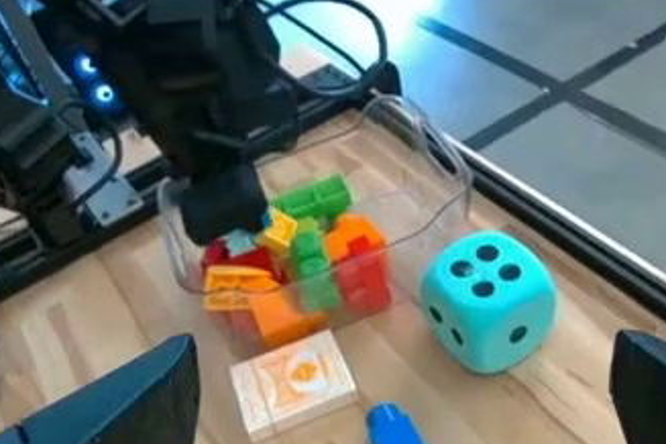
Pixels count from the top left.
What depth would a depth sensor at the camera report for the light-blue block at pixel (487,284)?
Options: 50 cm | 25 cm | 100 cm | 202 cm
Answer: 50 cm
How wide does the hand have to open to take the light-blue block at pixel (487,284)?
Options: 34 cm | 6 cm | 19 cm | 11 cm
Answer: 11 cm
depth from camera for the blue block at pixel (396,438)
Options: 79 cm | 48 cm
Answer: 48 cm
